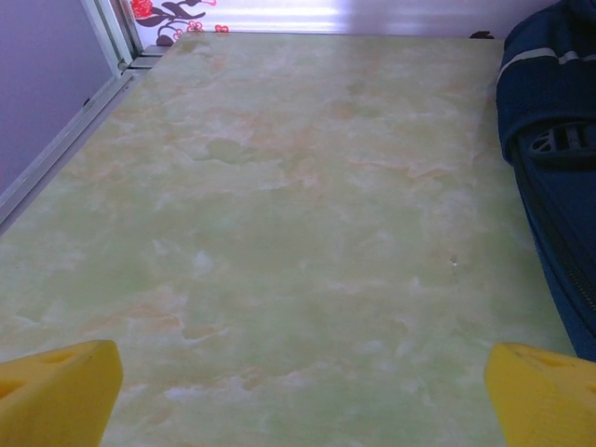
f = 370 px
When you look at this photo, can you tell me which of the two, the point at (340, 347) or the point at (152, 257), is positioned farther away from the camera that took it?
The point at (152, 257) is deeper.
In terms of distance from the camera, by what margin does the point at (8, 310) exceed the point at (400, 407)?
About 1.5 inches.
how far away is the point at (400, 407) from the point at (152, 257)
It's about 5.9 inches.
